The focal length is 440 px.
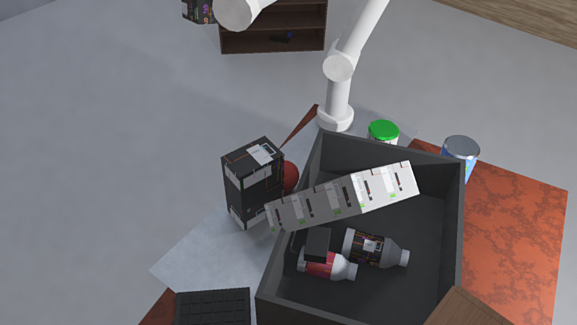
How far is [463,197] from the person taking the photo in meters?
0.807

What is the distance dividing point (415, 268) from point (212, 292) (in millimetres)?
381

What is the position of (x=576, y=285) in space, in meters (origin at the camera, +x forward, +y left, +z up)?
(1.773, -1.157, -0.494)

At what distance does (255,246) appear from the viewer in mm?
868

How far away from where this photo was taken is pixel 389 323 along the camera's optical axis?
29.96 inches

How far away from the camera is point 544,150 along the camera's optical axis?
2312 millimetres

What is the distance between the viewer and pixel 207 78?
2.702 meters

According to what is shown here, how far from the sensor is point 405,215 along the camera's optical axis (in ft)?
3.030

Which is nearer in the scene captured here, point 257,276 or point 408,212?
point 257,276

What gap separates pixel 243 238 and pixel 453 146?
0.473m

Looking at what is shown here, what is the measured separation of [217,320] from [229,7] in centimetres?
52.0

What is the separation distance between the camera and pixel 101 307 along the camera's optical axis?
1674mm

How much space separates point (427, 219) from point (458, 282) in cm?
24.0

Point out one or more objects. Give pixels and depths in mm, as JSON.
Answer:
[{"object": "block", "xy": [317, 244], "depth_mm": 781}, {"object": "box", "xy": [342, 197], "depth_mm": 647}, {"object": "bottle", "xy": [330, 269], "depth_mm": 786}]

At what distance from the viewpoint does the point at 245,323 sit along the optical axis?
74.2cm

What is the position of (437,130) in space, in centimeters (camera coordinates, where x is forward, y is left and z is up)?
(240.6, -81.4, 17.4)

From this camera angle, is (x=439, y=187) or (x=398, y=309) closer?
(x=398, y=309)

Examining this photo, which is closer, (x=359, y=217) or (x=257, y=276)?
(x=257, y=276)
